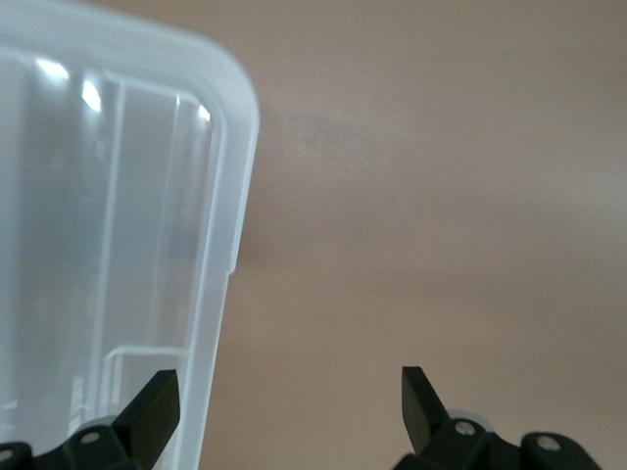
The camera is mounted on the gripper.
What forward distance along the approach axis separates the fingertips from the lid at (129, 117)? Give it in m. 0.186 m
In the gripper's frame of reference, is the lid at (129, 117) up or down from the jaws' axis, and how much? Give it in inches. up 5.7 in
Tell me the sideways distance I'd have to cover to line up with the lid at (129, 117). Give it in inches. left 5.9 in
